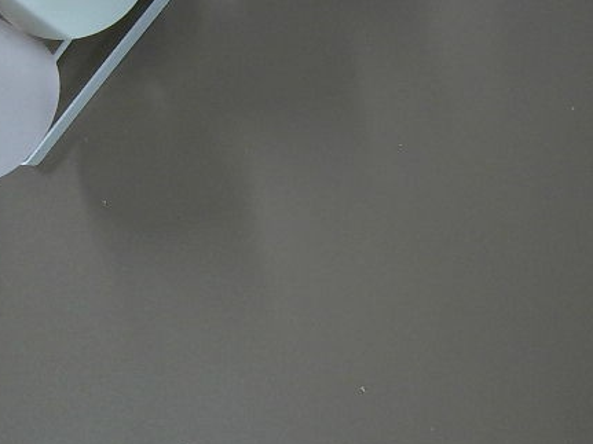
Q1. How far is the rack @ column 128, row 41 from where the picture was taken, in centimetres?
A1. 37.3 cm.

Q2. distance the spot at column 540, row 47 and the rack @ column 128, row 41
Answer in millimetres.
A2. 239 mm.

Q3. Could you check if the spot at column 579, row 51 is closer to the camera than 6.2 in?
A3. No.

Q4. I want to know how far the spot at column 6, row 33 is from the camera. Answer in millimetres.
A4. 271 mm.

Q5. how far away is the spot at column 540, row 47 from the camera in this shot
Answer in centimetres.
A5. 36.1 cm.

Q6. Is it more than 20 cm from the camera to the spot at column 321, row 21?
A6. Yes.

